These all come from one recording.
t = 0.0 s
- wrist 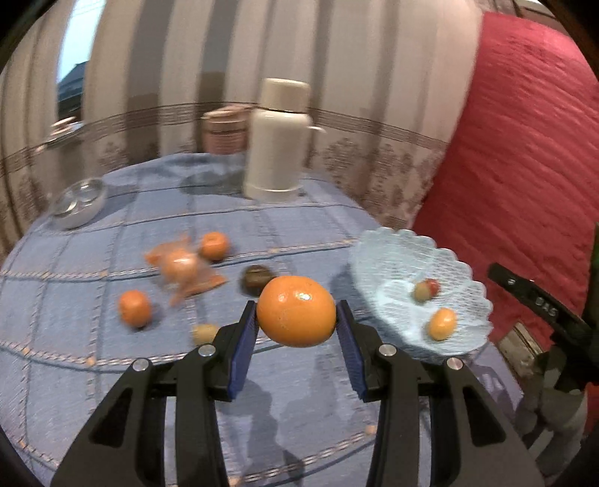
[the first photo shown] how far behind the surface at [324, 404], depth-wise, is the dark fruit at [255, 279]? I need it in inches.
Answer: 3.5 inches.
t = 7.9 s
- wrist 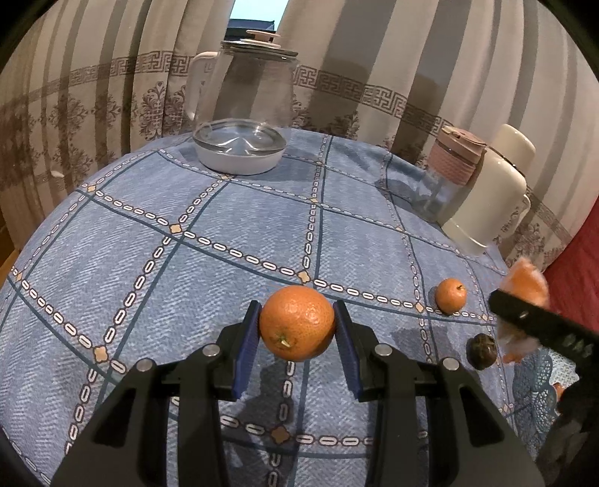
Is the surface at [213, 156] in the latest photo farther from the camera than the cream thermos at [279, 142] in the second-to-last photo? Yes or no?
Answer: No.
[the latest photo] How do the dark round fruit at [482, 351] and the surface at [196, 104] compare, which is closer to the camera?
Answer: The dark round fruit at [482, 351].
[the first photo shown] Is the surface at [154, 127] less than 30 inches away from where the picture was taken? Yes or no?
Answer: Yes.
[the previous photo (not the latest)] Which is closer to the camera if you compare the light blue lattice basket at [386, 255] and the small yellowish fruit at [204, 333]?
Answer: The small yellowish fruit.
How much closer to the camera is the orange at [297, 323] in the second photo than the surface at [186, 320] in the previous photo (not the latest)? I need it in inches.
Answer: 4.8 inches.
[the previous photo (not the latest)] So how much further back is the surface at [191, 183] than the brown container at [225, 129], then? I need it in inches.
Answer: 4.3 inches.
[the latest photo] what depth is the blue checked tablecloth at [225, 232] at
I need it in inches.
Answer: 8.4 inches.
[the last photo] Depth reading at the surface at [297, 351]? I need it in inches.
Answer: 3.9 inches.
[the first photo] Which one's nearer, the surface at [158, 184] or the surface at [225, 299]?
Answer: The surface at [225, 299].
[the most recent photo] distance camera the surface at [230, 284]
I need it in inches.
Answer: 6.9 inches.
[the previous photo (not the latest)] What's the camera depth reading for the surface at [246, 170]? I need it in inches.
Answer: 17.6 inches.
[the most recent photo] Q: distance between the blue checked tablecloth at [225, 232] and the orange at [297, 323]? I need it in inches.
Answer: 5.6 inches.
